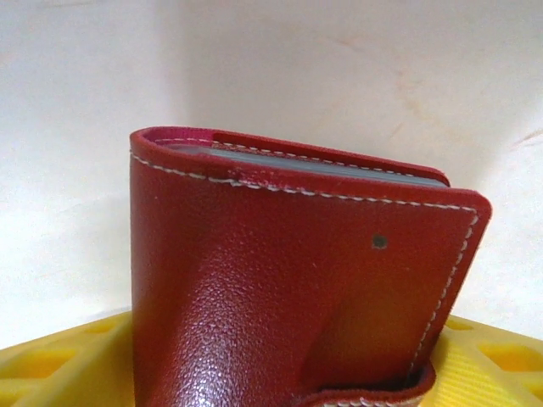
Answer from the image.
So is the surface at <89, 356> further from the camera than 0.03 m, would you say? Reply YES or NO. YES
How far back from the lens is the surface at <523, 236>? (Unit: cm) Looking through the camera, the surface at <523, 236> is about 11.1 cm away.
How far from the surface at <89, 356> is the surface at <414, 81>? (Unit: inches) The distance from the surface at <414, 81> to the surface at <89, 356> is 4.0 in.
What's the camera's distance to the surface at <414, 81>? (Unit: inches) Relative to the camera, the surface at <414, 81> sits at a depth of 3.5 in.
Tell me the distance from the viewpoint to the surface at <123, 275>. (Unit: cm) Seen from the camera, the surface at <123, 275> lies at a depth of 10.4 cm.
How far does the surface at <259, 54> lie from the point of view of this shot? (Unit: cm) The depth of the surface at <259, 54> is 8.4 cm.
